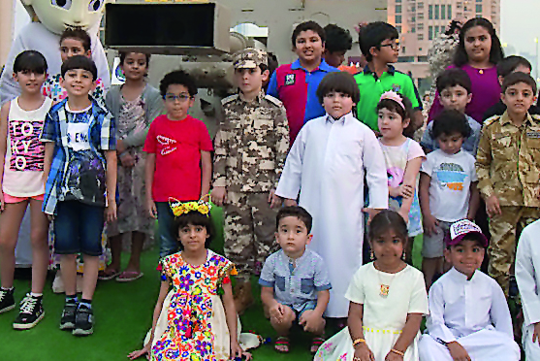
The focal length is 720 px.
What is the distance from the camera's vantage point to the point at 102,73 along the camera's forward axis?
4820 mm

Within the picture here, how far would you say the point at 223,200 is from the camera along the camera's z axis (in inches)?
162

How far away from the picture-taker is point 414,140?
4.12 metres

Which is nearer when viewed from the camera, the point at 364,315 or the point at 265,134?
the point at 364,315

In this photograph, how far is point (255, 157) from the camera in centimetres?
408

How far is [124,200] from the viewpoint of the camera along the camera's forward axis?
473 centimetres

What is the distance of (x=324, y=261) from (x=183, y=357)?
33.5 inches

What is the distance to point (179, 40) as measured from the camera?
4.42 meters

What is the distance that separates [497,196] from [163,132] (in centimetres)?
184

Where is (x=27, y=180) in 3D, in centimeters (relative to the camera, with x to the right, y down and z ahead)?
(-135, 0, 403)

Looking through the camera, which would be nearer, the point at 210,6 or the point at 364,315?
the point at 364,315

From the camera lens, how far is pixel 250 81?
13.1 feet

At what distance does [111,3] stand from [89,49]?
1.07 ft

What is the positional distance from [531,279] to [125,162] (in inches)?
94.3

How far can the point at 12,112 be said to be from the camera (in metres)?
4.03

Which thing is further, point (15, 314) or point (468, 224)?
point (15, 314)

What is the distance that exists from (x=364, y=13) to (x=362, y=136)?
343cm

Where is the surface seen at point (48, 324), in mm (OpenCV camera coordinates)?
(-1216, 782, 4056)

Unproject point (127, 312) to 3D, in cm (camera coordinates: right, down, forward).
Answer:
(-83, 76, 428)

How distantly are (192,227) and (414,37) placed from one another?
171 ft

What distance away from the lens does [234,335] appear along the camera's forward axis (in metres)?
3.60
